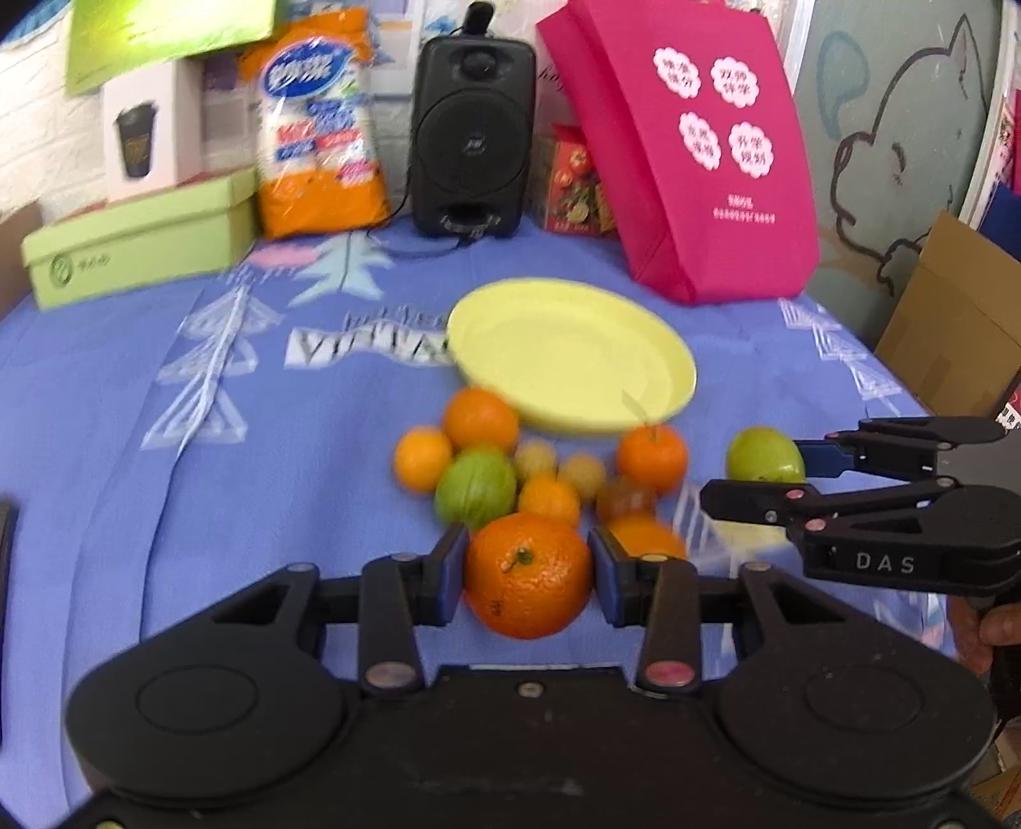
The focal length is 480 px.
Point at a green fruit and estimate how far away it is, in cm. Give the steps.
Location: (475, 488)
Edge pixels: (434, 509), (514, 468)
Apparent span = √((514 − 434)² + (509 − 468)²) = 90 px
Real span ≈ 4.5 cm
Distance from the camera = focal length × real span / apparent span = 480 × 4.5 / 90 = 24.0 cm
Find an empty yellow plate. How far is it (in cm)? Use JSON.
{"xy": [574, 354], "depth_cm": 37.3}
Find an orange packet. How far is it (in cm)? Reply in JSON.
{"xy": [318, 128], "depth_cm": 42.5}
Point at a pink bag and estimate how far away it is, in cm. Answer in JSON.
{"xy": [695, 140], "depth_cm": 46.4}
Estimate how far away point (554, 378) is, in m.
0.345
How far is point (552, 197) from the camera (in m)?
0.531
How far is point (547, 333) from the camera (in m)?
0.391
